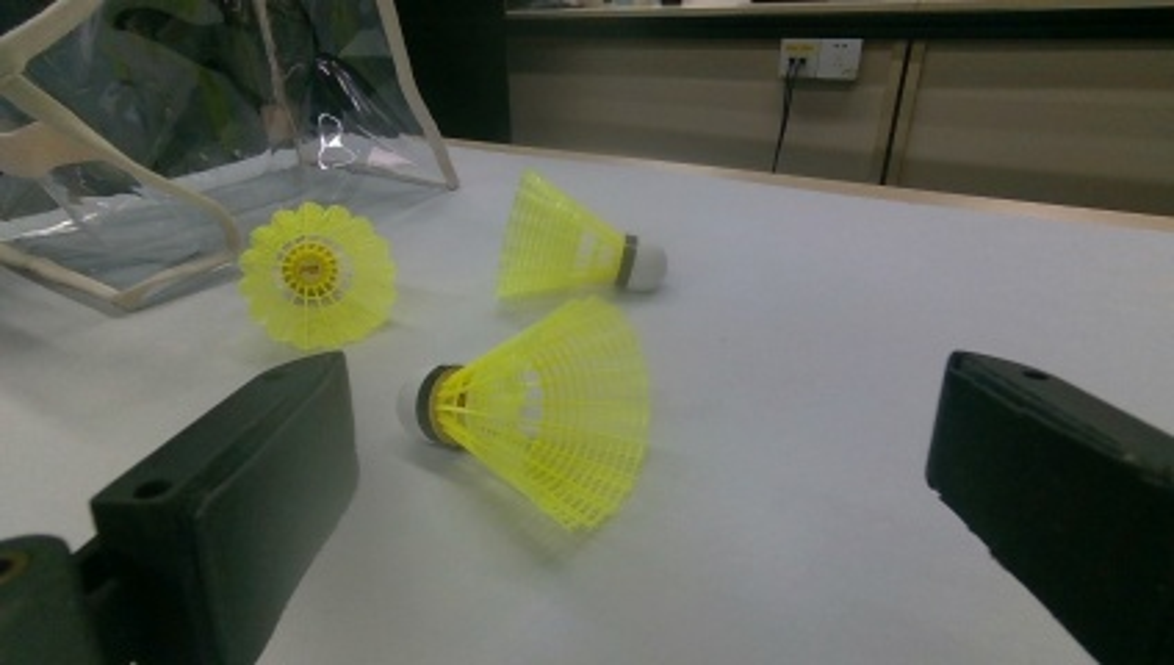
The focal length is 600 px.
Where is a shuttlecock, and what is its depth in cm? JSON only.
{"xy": [569, 425], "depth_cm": 19.7}
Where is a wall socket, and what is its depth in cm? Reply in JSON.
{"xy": [829, 56], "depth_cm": 133.9}
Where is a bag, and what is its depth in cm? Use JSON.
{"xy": [200, 112], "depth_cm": 37.5}
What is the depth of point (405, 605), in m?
0.15
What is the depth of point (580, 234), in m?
0.28
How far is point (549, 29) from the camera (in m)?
1.64
